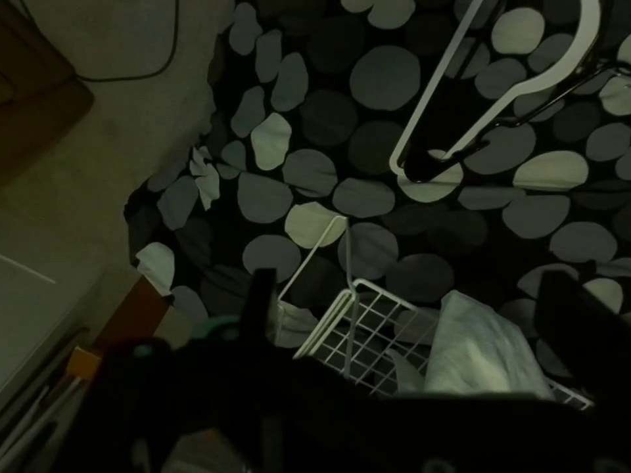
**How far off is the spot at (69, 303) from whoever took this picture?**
Measured from the camera, the spot at (69, 303) is 1.66 m away.

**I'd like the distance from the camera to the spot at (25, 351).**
The spot at (25, 351) appears at a camera distance of 1.48 m.

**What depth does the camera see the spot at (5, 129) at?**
The camera sees the spot at (5, 129) at a depth of 1.15 m.

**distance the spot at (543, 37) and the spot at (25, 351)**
The distance of the spot at (543, 37) from the spot at (25, 351) is about 1.58 m.

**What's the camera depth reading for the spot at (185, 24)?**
From where the picture was taken, the spot at (185, 24) is about 1.31 m away.

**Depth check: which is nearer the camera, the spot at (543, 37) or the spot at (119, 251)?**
Weighing the spot at (543, 37) against the spot at (119, 251) for camera distance, the nearer is the spot at (543, 37).

